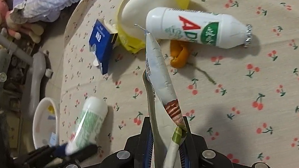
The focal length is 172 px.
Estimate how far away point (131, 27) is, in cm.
20.5
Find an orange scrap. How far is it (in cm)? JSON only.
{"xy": [178, 56], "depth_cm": 19.5}
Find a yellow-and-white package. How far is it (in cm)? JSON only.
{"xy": [142, 7], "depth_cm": 19.3}
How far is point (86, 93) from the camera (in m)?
0.293
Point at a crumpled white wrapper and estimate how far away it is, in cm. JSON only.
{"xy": [162, 83], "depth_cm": 9.5}
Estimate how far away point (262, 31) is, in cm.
17.4
